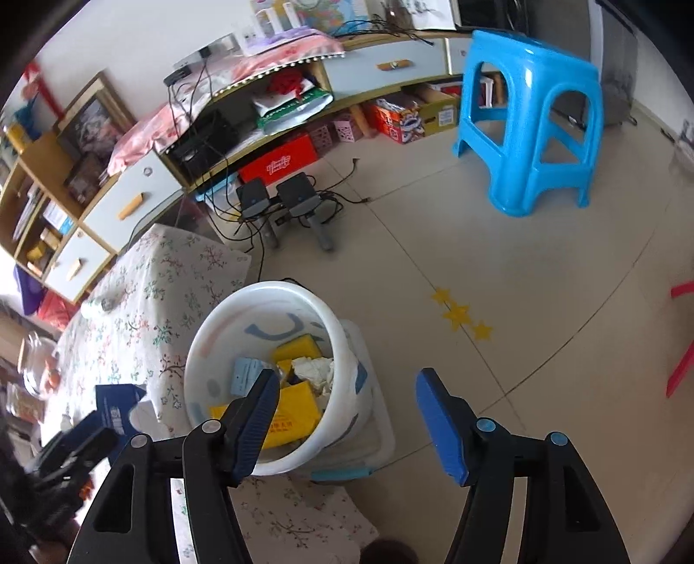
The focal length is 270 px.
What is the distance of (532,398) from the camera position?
1.323 feet

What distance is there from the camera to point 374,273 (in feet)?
2.005

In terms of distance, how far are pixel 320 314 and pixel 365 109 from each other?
35.96 inches

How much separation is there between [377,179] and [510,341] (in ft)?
1.951

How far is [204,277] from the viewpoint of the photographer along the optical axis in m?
0.433

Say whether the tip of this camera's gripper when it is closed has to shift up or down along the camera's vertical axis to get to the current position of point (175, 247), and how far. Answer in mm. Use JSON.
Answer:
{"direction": "up", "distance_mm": 137}

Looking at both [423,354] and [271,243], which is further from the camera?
[271,243]

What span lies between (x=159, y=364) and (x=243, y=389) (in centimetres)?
10.7

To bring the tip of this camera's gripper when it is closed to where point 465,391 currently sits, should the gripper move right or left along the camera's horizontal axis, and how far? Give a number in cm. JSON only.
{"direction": "right", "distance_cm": 21.7}

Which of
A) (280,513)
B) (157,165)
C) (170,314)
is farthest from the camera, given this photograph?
(157,165)

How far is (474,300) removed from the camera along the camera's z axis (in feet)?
1.711

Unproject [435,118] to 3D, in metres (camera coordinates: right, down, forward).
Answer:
(0.316, -0.680, 0.761)

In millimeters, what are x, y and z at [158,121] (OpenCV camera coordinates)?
(-569, -552, 505)

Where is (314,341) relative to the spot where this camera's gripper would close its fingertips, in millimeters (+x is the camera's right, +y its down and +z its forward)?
(-47, 11, 224)

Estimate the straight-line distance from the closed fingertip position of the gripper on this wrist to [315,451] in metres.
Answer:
0.099

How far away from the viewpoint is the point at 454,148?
73.0 cm

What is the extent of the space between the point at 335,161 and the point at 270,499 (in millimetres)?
968

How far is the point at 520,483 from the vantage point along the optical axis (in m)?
0.340

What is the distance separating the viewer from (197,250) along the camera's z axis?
447mm

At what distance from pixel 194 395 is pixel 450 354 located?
43.9 centimetres

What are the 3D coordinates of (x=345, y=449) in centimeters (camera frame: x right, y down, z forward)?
(-0.5, 20.4, 34.2)

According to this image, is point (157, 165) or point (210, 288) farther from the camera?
point (157, 165)

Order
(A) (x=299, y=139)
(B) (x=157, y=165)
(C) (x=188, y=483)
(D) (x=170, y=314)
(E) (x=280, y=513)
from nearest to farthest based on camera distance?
1. (C) (x=188, y=483)
2. (E) (x=280, y=513)
3. (D) (x=170, y=314)
4. (B) (x=157, y=165)
5. (A) (x=299, y=139)

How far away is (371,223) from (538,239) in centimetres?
44.5

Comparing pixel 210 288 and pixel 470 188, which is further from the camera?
pixel 470 188

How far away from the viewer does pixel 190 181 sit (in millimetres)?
683

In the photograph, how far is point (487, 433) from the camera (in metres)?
0.069
